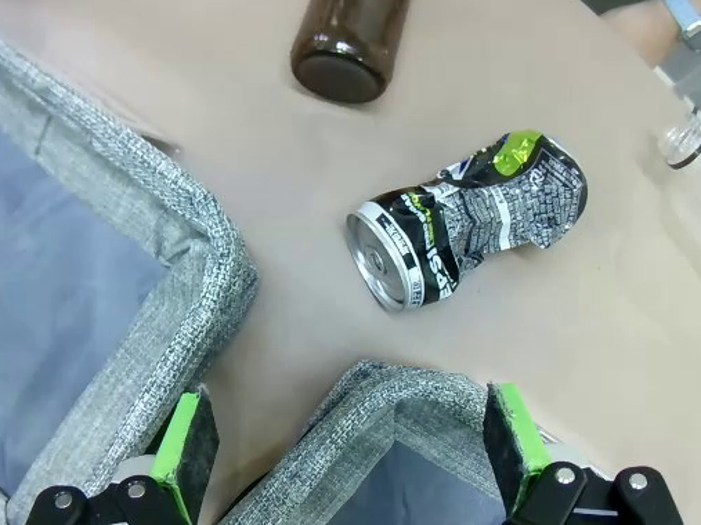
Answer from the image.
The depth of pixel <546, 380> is 0.277 m.
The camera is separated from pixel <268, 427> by 0.246 m.
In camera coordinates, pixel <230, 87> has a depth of 0.267 m.
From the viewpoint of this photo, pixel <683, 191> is 0.318 m away.
